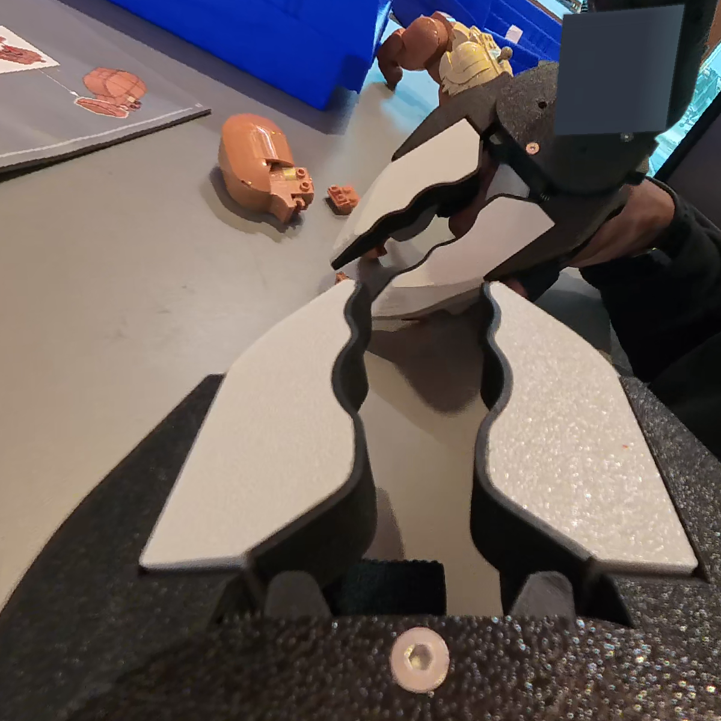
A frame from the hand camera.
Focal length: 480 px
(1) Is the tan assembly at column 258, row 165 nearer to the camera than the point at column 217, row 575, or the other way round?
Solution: point at column 217, row 575
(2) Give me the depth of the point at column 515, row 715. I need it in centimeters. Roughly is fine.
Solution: 5
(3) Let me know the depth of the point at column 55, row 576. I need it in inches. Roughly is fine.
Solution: 3
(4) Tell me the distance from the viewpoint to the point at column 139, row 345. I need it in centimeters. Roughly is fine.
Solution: 19
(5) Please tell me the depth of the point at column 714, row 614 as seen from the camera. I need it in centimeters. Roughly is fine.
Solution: 5
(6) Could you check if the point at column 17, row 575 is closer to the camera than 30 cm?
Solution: yes
